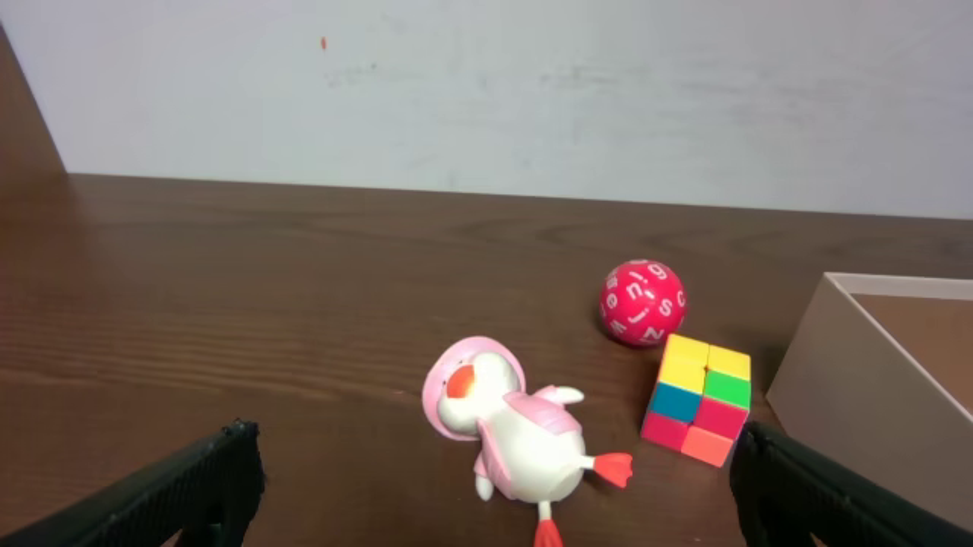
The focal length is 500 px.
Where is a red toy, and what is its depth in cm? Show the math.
Position in the image: (643, 304)
Edge pixels: (599, 303), (686, 303)
Apparent size = 686 - 599 = 87 px
Real size: about 6.0 cm
Depth = focal length * real size / apparent size = 500 * 6.0 / 87 = 34.5 cm
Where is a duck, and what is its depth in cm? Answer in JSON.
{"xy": [532, 464], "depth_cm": 24.1}
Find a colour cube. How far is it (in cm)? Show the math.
Position in the image: (697, 412)
Edge pixels: (685, 454), (716, 347)
Apparent size = sqrt((716 - 685)^2 + (454 - 347)^2) = 111 px
Real size: about 6.6 cm
Depth = focal length * real size / apparent size = 500 * 6.6 / 111 = 29.7 cm
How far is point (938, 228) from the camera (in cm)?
58.8
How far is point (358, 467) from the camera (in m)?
0.28
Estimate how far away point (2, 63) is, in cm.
52.3
